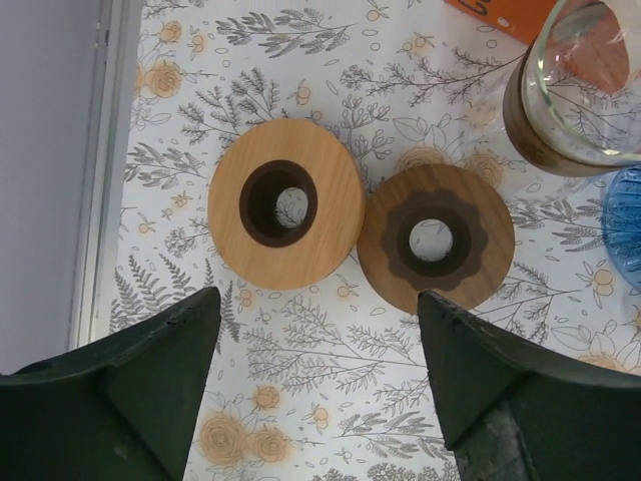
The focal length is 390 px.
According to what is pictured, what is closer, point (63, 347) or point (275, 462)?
point (275, 462)

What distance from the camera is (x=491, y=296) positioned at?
0.890 ft

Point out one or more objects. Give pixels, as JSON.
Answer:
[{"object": "light ring", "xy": [285, 203]}, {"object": "dark ring", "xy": [436, 238]}]

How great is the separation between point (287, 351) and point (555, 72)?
27.3cm

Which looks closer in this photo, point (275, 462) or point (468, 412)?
point (468, 412)

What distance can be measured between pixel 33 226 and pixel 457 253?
14.10 inches

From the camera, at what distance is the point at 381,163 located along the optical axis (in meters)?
0.284

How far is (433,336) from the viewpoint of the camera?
0.414ft

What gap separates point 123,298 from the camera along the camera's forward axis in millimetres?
336

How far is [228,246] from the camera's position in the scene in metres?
0.286

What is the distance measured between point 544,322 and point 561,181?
9.5cm

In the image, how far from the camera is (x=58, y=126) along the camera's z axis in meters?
0.350

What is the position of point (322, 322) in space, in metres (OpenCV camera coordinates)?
(0.000, 0.059, 0.298)

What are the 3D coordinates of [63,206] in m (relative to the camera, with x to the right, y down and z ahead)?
(-0.246, -0.035, 0.369)

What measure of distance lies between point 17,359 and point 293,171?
31.2cm

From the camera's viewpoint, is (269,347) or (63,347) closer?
(269,347)

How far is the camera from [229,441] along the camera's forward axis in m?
0.319

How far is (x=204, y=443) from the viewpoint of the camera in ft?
1.065
